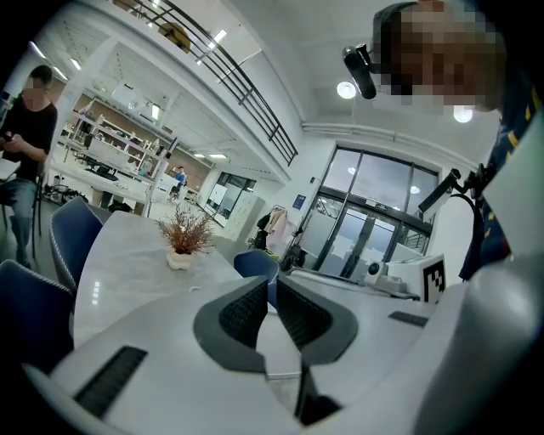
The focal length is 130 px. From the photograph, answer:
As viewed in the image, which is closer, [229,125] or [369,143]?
[229,125]

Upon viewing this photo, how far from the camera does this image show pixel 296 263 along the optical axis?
141.48 inches

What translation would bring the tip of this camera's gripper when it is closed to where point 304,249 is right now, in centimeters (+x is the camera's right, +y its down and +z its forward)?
(91.6, 89.5, 348.1)

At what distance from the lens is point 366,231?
2.939 metres

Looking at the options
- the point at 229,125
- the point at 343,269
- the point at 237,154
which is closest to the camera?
the point at 229,125

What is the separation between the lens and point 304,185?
154.67 inches

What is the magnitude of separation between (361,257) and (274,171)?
3377mm

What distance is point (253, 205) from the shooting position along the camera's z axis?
4.132 meters

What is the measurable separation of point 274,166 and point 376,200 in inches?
121.57

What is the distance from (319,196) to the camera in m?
3.863

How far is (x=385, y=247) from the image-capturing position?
8.483ft

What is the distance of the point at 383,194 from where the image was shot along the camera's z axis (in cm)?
293.0

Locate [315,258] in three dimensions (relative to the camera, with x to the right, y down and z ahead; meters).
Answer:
(1.193, 1.171, 3.369)

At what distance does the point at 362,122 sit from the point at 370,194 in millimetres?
2345

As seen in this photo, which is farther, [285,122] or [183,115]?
[285,122]

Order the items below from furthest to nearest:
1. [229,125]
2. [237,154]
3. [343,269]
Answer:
[237,154], [343,269], [229,125]

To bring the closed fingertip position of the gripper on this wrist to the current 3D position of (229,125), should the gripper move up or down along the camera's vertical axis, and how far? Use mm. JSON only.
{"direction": "up", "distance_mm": 1867}

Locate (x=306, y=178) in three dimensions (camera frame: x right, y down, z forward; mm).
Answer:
(1085, -1225, 3975)

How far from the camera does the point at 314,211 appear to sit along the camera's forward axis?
3.805 meters

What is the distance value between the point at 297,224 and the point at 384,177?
3024 mm

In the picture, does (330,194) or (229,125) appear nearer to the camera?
(229,125)

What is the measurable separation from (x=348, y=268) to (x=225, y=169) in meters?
6.400

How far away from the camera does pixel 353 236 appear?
10.116ft

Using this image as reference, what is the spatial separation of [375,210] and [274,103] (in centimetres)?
412.7

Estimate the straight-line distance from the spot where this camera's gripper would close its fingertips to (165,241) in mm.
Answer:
745

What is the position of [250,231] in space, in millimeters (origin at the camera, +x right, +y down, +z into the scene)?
(-780, 517, 4390)

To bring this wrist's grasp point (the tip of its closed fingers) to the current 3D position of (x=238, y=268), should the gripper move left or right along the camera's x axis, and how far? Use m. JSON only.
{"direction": "left", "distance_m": 0.270}
